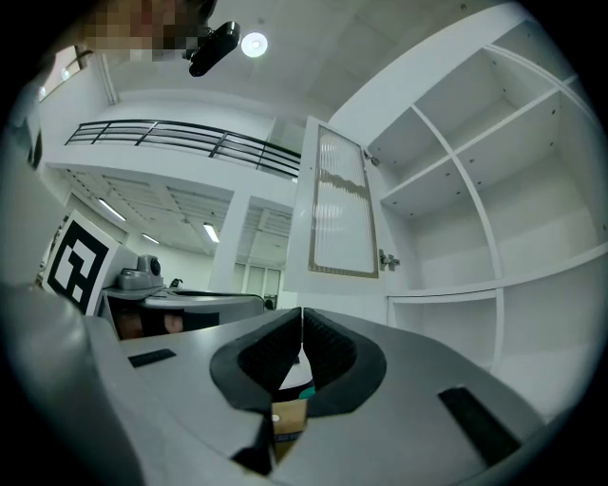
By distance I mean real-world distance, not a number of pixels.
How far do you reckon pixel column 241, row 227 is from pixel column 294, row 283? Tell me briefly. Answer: Just about 1.52 metres.
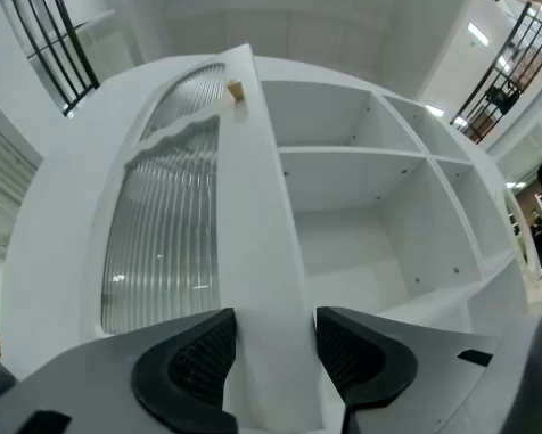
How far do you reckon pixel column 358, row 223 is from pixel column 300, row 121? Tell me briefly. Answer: Just about 0.40 metres.
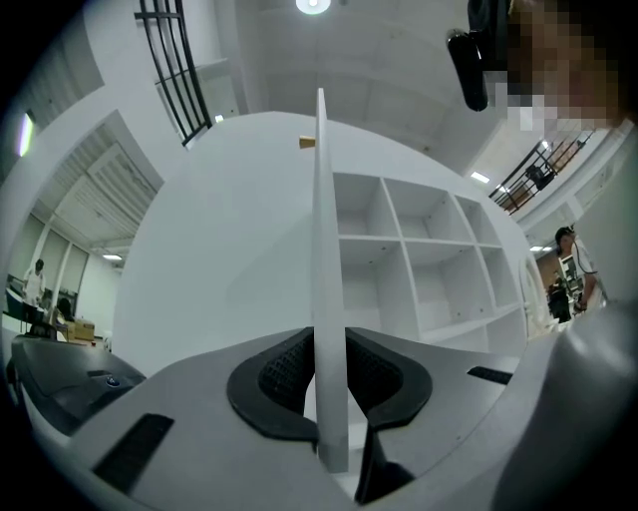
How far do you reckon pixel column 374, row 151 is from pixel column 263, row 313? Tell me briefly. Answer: Just about 1.47 metres.
